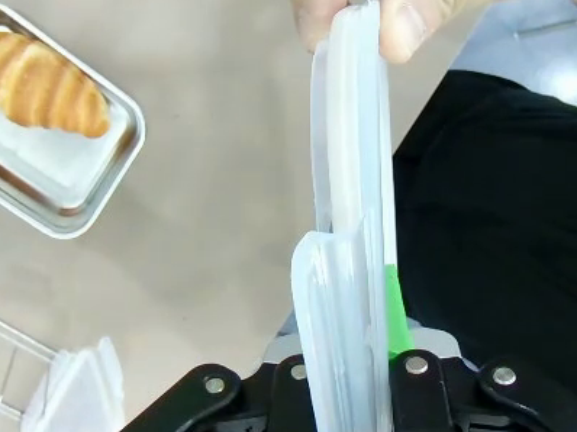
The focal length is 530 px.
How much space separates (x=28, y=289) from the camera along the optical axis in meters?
0.459

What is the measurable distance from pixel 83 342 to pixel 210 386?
0.437 meters

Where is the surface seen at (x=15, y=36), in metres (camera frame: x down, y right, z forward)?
(-0.134, -0.217, 0.359)

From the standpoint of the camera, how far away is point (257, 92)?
478 millimetres

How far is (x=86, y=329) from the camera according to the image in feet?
1.597

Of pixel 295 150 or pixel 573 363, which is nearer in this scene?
pixel 573 363

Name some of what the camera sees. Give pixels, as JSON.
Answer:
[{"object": "clear plastic lid", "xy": [350, 157]}]

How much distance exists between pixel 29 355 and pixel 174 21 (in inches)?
13.71

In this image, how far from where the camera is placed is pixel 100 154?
448 millimetres

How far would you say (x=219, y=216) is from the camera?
500mm

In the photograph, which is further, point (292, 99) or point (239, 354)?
point (239, 354)

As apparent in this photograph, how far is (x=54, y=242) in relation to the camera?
17.96 inches

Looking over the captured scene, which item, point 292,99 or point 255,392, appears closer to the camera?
point 255,392

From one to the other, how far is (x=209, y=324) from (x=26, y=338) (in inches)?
7.38

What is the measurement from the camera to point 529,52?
157.5cm

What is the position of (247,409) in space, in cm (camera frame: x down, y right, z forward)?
(3.9, -0.9, 10.3)

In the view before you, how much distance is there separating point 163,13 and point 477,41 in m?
1.327

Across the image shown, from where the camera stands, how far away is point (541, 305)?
42.6 centimetres
